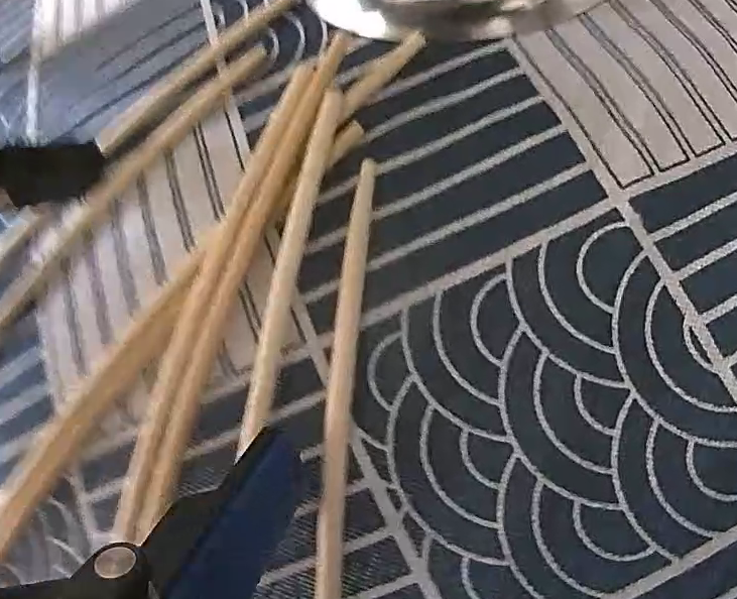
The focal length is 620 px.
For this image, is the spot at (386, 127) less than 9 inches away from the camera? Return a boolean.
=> True
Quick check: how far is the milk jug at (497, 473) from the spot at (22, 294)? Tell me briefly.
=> I don't see any milk jug in this image.
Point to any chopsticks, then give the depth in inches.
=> (217, 281), 5.5 inches
